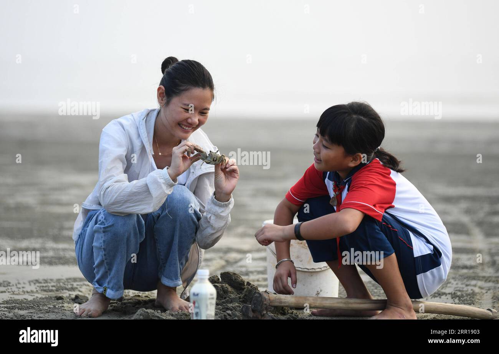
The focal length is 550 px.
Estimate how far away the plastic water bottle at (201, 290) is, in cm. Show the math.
Endpoints: (203, 268), (203, 319)
True size ≈ 22.2 cm
Size in pixels = 319 - 268 = 51 px
Distance = focal length × true size / size in pixels = 550 × 22.2 / 51 = 239.4 cm
